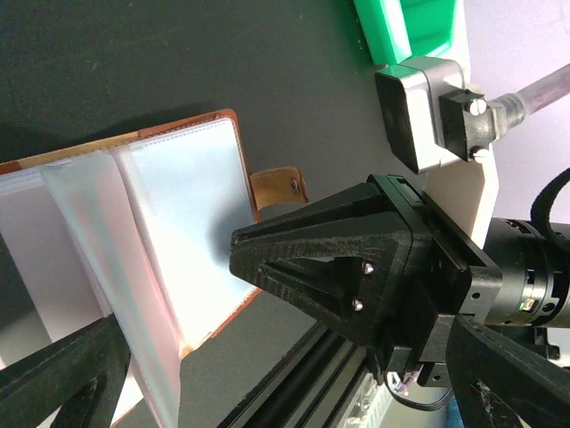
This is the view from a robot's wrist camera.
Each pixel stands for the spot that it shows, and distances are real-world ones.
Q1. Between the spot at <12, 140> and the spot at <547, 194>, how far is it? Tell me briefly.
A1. Roughly 8.4 inches in a straight line.

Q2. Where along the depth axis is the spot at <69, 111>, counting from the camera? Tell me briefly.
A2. Around 5.0 inches.

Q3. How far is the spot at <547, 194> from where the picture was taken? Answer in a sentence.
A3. It's roughly 6.2 inches from the lens.

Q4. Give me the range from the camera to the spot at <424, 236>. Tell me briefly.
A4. Roughly 5.5 inches.

